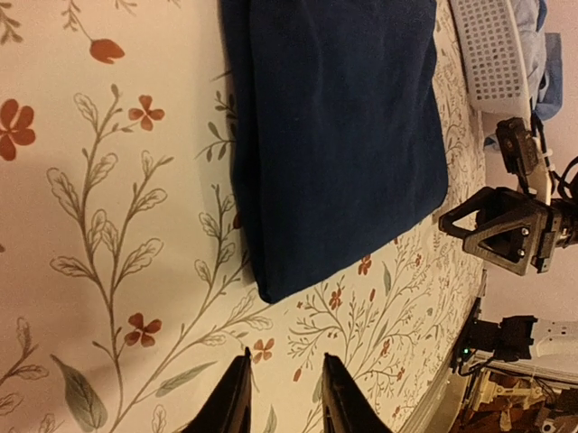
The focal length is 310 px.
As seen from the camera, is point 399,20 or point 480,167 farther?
point 480,167

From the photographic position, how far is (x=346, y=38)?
140 millimetres

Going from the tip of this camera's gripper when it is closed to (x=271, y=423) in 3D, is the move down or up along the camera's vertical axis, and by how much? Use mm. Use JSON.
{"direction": "down", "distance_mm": 66}

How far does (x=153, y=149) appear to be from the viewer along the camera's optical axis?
0.096 meters

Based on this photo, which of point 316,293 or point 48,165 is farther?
point 316,293

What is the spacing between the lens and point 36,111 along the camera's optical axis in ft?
0.220

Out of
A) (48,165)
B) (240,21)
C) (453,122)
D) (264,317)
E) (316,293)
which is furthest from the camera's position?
(453,122)

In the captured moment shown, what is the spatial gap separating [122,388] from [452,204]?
389mm

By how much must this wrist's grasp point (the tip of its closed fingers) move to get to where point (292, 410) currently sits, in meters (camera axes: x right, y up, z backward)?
(0.003, -0.065, -0.062)

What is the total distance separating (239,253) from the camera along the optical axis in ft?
0.412

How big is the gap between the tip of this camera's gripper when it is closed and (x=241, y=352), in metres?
0.042

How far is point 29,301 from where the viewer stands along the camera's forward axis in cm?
6.8

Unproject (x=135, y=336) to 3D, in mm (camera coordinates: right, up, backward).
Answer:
(-53, -44, -94)

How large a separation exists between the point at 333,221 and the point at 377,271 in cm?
9.2

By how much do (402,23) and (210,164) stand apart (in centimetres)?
17.9

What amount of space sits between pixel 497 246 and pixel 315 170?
0.746ft

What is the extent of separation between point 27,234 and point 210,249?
6.7 cm

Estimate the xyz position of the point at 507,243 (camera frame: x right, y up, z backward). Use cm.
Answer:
(20.9, -2.9, -23.9)

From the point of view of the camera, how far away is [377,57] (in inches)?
6.48

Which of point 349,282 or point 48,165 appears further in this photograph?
point 349,282

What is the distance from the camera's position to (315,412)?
17.3cm

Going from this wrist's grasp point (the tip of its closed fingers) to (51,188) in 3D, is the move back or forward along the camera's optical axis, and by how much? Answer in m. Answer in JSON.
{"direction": "back", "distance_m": 0.021}

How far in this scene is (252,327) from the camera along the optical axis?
13.2cm

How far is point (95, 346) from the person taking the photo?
8.3cm

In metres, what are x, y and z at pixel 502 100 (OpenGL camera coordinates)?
(0.338, 0.175, -0.378)

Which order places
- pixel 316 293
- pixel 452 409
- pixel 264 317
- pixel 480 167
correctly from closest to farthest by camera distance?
pixel 264 317
pixel 316 293
pixel 480 167
pixel 452 409

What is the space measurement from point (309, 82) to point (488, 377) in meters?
1.577
